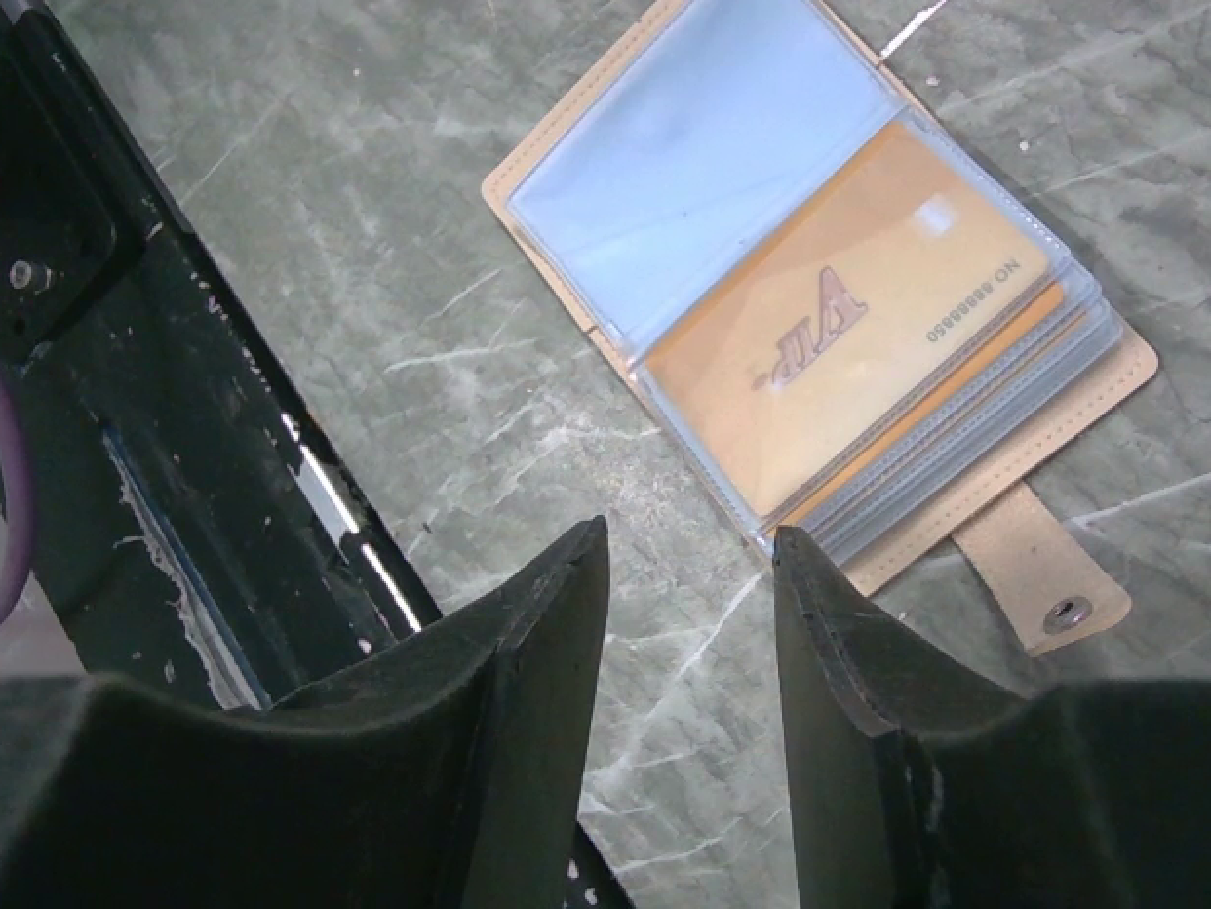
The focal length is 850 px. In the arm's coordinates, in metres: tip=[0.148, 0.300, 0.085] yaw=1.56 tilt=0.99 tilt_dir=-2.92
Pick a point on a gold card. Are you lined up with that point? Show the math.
Gold card: at (896, 270)
Going straight down, the gripper lands at: (793, 532)
Gap right in the picture: about 0.029 m
Gap up in the picture: about 0.060 m
Picture right, in the arm's axes = (cos(yaw), sin(yaw)) = (cos(1.56), sin(1.56)) = (0.011, 1.000)
Picture up, in the arm's axes = (-sin(yaw), cos(yaw)) = (-1.000, 0.011)
Move = gap right * picture right + gap up * picture up = 0.029 * (0.011, 1.000) + 0.060 * (-1.000, 0.011) = (-0.060, 0.030) m
New position = tip + move = (0.148, 0.300) + (-0.060, 0.030) = (0.088, 0.330) m
Distance to move = sqrt((-0.060)^2 + 0.030^2) = 0.067 m
Lined up (within 0.02 m)? 0.067 >= 0.02, so no
